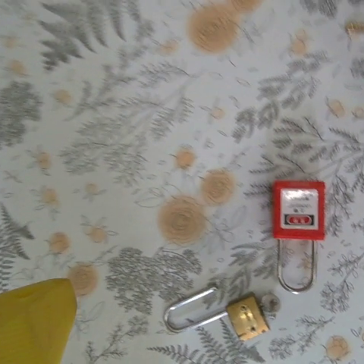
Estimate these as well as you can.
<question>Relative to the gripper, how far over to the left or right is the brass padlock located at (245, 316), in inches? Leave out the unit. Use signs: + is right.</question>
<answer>0.8</answer>
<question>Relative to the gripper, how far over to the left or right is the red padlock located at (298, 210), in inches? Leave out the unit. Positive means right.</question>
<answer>2.4</answer>
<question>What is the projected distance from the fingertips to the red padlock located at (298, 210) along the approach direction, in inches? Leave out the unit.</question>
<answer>4.9</answer>
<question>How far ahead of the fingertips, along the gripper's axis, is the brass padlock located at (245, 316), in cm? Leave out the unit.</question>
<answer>9.3</answer>
